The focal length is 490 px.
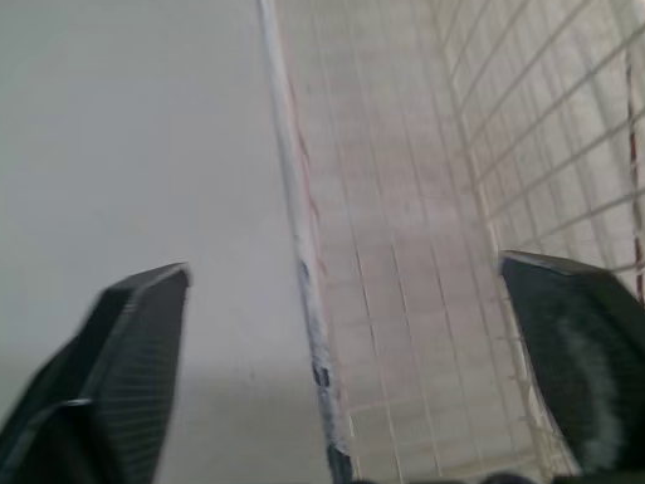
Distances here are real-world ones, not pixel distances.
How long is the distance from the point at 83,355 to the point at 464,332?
0.14 meters

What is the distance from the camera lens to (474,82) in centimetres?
20.2

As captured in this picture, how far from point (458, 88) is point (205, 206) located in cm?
11.2

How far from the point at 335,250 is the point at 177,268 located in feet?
0.31

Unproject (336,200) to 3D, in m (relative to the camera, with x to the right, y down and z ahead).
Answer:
(0.005, -0.016, 0.189)

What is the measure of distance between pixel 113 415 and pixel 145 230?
126mm

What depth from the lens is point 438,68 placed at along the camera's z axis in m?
0.20

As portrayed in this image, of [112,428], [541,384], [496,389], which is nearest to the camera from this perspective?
[112,428]

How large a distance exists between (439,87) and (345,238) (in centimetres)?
7.4

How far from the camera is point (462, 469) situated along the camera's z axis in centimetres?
17.0

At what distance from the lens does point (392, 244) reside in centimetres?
18.6

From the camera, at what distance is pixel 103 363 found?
0.210 feet

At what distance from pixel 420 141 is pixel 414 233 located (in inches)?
1.48

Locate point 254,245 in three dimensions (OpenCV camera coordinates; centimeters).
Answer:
(-2.6, 0.1, 18.3)

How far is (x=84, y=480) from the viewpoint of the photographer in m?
0.06

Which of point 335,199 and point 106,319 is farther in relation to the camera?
point 335,199

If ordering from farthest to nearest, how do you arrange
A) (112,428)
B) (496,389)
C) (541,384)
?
(496,389) → (541,384) → (112,428)

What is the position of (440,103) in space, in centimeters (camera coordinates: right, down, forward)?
(4.7, -5.6, 20.0)

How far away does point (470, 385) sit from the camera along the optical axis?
174 millimetres

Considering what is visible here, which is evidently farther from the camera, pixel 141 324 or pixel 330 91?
pixel 330 91

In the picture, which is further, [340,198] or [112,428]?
[340,198]

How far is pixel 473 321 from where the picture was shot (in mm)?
180

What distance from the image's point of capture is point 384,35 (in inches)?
8.15
